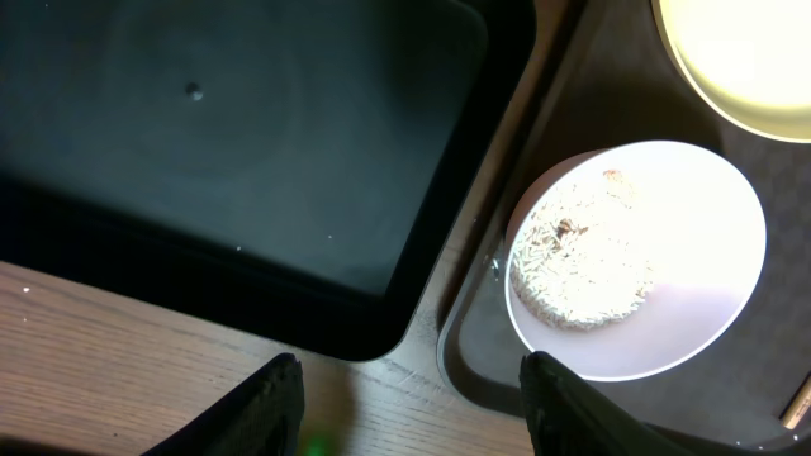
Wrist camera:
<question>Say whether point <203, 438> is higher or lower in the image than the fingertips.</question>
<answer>Lower</answer>
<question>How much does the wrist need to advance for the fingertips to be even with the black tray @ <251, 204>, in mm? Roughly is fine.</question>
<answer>About 131 mm</answer>
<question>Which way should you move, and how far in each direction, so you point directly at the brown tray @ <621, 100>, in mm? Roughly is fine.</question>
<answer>Right by 109 mm; up by 39 mm</answer>
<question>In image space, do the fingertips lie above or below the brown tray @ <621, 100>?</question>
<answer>Below</answer>
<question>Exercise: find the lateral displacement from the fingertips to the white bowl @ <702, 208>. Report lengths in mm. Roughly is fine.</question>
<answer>Right by 149 mm</answer>
